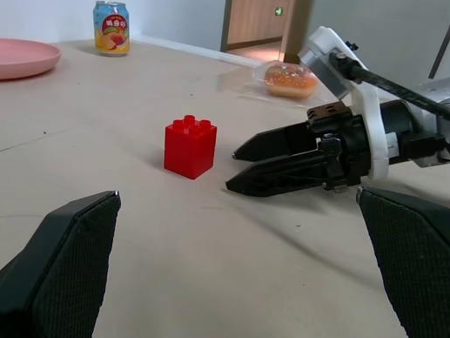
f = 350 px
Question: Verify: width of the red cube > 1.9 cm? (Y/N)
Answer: Y

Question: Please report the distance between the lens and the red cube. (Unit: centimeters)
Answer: ~26.8 cm

